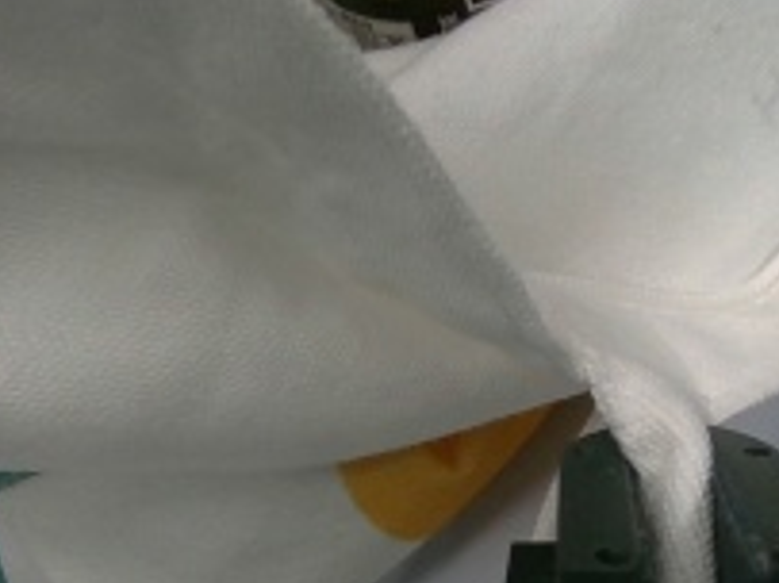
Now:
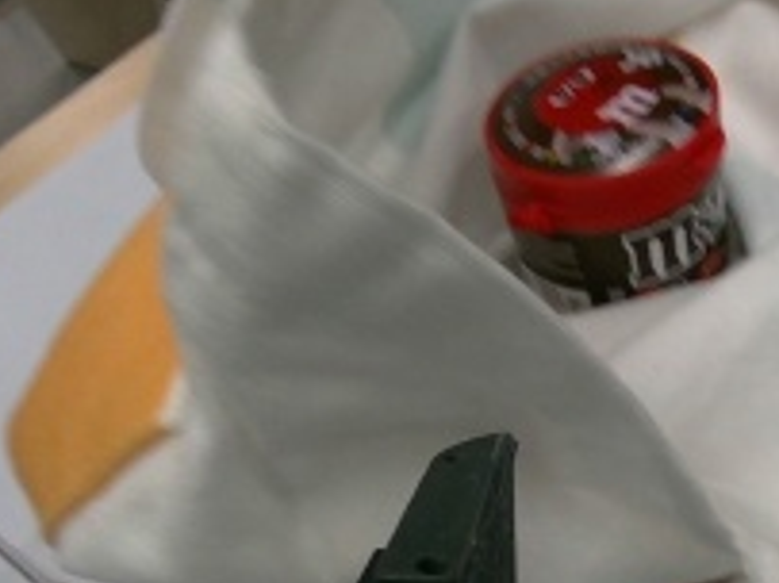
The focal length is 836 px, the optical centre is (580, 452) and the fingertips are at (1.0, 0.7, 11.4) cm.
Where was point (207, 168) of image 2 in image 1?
out of view
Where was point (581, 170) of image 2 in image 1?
out of view
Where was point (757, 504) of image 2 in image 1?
[619, 303]
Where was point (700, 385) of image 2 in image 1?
[545, 101]
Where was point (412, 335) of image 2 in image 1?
out of view
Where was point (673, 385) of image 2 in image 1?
[505, 100]
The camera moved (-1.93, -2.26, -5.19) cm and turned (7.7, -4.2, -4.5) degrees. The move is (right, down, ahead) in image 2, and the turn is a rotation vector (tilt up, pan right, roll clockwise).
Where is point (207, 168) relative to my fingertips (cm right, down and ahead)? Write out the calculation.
In image 1: out of view, so can't triangulate
Estimated depth: about 11.7 cm
Right of the camera = (x - centre x) * depth / focal length = (207 - 580) * 11.7 / 836 = -5.2 cm
Down from the camera = (y - centre y) * depth / focal length = (168 - 452) * 11.7 / 836 = -4.0 cm
From the fingertips = (right, down, depth) - fingertips = (-5.2, -4.0, 11.7) - (1.0, 0.7, 11.4) = (-6.2, -4.7, 0.3) cm
Between the fingers? no
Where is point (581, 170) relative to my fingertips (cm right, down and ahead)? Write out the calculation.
In image 1: out of view, so can't triangulate
Estimated depth: about 20.6 cm
Right of the camera = (x - centre x) * depth / focal length = (581 - 580) * 20.6 / 836 = 0.0 cm
Down from the camera = (y - centre y) * depth / focal length = (170 - 452) * 20.6 / 836 = -6.9 cm
From the fingertips = (right, down, depth) - fingertips = (0.0, -6.9, 20.6) - (1.0, 0.7, 11.4) = (-1.0, -7.6, 9.2) cm
Between the fingers? no
